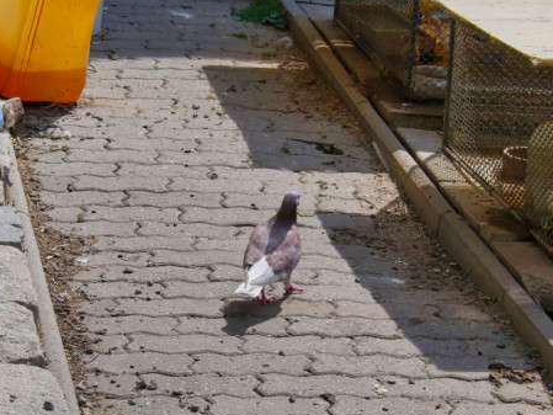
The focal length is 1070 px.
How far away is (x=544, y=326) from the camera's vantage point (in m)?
4.71

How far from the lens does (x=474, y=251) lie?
5.38m

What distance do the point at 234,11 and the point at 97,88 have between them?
2544 millimetres

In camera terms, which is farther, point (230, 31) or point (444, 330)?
point (230, 31)

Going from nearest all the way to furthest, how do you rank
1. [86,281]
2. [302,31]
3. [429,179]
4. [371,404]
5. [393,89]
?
[371,404] < [86,281] < [429,179] < [393,89] < [302,31]

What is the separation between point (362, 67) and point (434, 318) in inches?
133

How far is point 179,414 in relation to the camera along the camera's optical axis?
160 inches

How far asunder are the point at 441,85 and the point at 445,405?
10.9 ft

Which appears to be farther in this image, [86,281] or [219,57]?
[219,57]

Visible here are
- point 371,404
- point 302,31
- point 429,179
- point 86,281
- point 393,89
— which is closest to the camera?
point 371,404

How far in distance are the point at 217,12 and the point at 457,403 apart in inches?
236

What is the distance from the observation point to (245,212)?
19.2 feet

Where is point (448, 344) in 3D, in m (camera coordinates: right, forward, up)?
(0.77, 4.77, -0.61)

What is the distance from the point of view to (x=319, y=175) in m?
6.50

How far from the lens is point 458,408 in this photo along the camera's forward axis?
428 centimetres

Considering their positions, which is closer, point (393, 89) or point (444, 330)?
point (444, 330)

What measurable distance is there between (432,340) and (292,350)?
0.66 metres

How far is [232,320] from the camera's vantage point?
15.8ft

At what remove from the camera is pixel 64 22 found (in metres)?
6.62

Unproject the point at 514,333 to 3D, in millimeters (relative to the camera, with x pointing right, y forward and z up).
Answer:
(1086, 4890, -574)

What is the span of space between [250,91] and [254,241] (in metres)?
3.09

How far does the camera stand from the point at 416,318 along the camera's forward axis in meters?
4.98

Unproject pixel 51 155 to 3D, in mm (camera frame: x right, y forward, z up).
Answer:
(-1330, 6324, 305)
